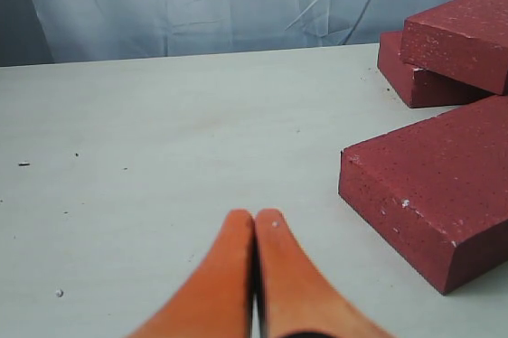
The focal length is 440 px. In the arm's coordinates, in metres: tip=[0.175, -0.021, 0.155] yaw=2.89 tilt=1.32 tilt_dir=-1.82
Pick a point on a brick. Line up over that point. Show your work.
Brick: pixel (454, 191)
Where the gripper would land: below the image
Gap right in the image ≈ 0.143 m
Gap up in the image ≈ 0.154 m
Image right, in the arm's axes = (cos(yaw), sin(yaw)) = (cos(2.89), sin(2.89)) = (-0.969, 0.249)
Image up, in the arm's axes = (-sin(yaw), cos(yaw)) = (-0.249, -0.969)
Move = gap right · image right + gap up · image up = 0.143 · (-0.969, 0.249) + 0.154 · (-0.249, -0.969) = (-0.177, -0.114) m
New position = tip + move = (0.175, -0.021) + (-0.177, -0.114) = (-0.002, -0.135) m
Distance to move = √((-0.177)² + (-0.114)²) = 0.211 m
Lined up before the move (within 0.02 m)? 0.211 ≥ 0.02, so no
